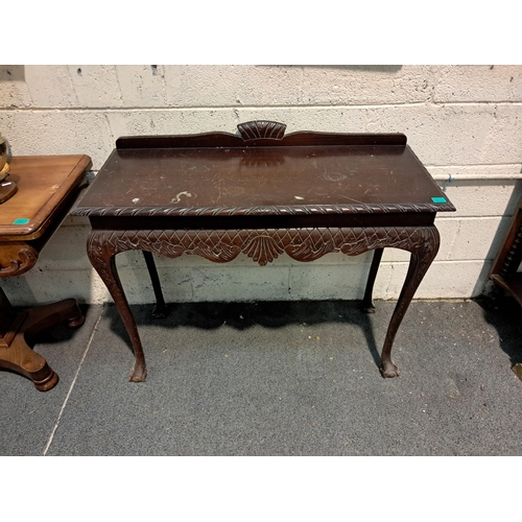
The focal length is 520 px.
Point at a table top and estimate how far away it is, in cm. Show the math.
Position in the image: (261, 175)
Edge pixels: (95, 179), (427, 175)
Size in pixels = sqrt((427 - 95)**2 + (179 - 175)**2) = 332 px
Physical size ~ 103.5 cm
Distance from the camera = focal length * physical size / size in pixels = 520 * 103.5 / 332 = 162.1 cm
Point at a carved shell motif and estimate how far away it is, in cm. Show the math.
Position in the image: (261, 131)
Edge pixels: (238, 129), (285, 128)
Size in pixels = sqrt((285 - 238)**2 + (129 - 128)**2) = 47 px
Physical size ~ 15.8 cm
Distance from the camera = focal length * physical size / size in pixels = 520 * 15.8 / 47 = 174.8 cm
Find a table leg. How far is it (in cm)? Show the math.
Position in the image: (408, 293)
Edge pixels: (381, 374), (432, 227)
Size in pixels = sqrt((432 - 381)**2 + (374 - 227)**2) = 156 px
Physical size ~ 48.1 cm
Distance from the camera = focal length * physical size / size in pixels = 520 * 48.1 / 156 = 160.3 cm
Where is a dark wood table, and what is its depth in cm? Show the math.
Position in the image: (261, 206)
Edge pixels: (73, 212), (452, 206)
Size in pixels = sqrt((452 - 73)**2 + (212 - 206)**2) = 379 px
Physical size ~ 112.1 cm
Distance from the camera = focal length * physical size / size in pixels = 520 * 112.1 / 379 = 153.8 cm
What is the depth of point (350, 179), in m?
1.608
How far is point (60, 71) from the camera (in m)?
1.711
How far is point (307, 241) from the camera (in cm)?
151.2
